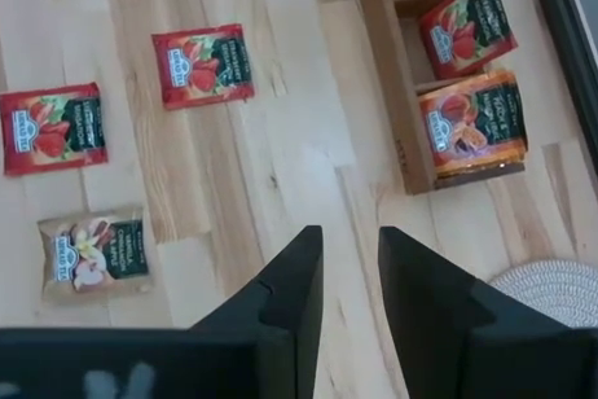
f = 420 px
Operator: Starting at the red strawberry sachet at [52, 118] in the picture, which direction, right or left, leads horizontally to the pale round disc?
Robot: Right
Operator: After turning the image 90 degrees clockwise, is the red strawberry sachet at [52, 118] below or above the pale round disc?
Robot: Above
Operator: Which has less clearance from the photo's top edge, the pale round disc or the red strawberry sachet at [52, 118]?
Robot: The red strawberry sachet
